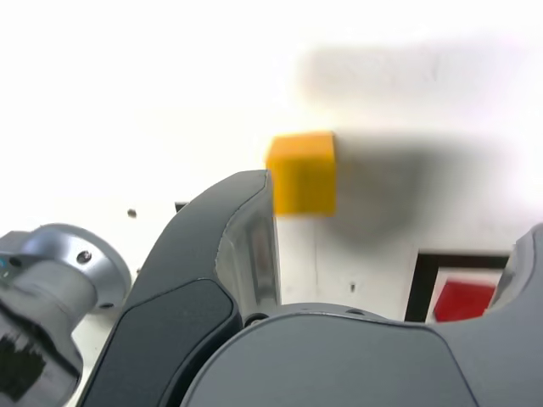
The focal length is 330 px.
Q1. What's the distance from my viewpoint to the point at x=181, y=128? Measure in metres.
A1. 0.232 metres.

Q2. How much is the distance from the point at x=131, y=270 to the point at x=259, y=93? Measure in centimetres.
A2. 20.9 centimetres.

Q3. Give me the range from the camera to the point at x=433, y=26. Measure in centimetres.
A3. 18.1 centimetres.

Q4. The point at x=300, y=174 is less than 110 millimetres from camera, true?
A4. Nope.

